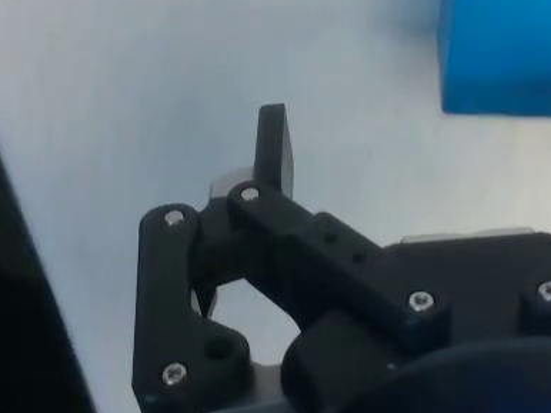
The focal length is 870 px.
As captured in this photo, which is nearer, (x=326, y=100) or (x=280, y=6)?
(x=280, y=6)

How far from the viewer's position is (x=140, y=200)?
38.5cm

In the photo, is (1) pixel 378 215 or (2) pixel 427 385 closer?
(2) pixel 427 385

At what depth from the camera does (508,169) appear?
0.347m

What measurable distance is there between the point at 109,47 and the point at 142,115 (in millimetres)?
31

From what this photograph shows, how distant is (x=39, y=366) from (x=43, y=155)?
1.196 metres

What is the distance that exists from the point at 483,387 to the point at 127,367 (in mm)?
373

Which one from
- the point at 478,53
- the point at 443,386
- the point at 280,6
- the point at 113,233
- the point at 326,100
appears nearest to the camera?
the point at 443,386

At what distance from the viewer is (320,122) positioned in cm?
34.5

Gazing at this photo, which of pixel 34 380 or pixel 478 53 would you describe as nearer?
pixel 478 53

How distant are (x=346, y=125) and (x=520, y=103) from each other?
0.088 metres

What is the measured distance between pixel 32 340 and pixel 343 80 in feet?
4.244

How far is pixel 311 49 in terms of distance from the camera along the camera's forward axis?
1.066 ft

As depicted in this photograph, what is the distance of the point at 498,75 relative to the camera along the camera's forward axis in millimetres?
266

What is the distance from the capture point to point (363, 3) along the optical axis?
0.310 metres

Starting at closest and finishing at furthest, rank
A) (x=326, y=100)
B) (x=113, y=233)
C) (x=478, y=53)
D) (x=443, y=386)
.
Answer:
(x=443, y=386) → (x=478, y=53) → (x=326, y=100) → (x=113, y=233)

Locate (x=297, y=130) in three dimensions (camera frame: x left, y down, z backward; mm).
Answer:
(-9, -30, -349)

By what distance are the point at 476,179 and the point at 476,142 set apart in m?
0.019

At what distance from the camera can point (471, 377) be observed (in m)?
0.115

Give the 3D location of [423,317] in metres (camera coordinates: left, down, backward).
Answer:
(-0.022, 0.017, -0.131)

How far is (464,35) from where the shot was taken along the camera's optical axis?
0.260 meters

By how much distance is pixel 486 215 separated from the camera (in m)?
0.364

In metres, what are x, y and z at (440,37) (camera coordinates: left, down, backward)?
(-0.057, -0.058, -0.298)
